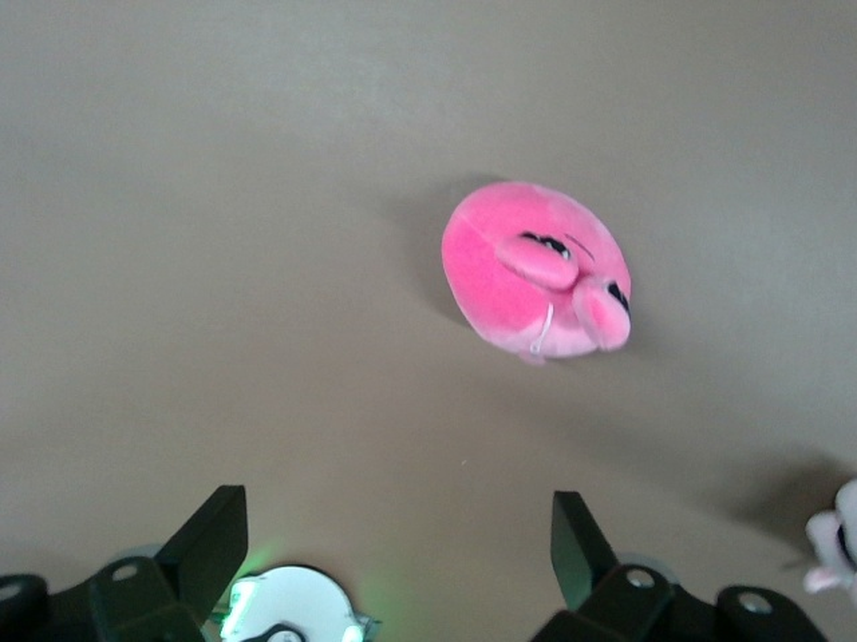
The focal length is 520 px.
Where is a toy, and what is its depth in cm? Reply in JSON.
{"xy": [533, 266], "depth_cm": 37.1}
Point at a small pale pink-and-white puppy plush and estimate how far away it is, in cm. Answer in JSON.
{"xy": [832, 528], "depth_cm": 55.7}
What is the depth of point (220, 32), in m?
0.520
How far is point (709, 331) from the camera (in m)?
0.544
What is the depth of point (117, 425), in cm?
64.7
